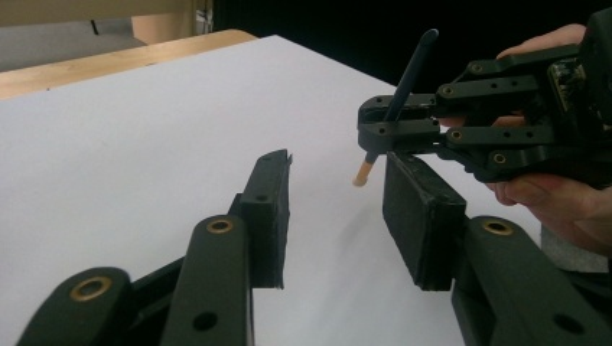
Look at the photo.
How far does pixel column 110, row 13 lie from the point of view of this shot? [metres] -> 1.439 metres
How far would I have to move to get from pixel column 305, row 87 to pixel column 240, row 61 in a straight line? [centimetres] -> 11.4 centimetres
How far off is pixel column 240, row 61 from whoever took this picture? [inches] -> 19.1 inches
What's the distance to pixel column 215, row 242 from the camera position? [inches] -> 2.6 inches
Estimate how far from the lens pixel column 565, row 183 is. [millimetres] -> 149 millimetres
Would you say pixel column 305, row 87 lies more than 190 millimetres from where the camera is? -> yes
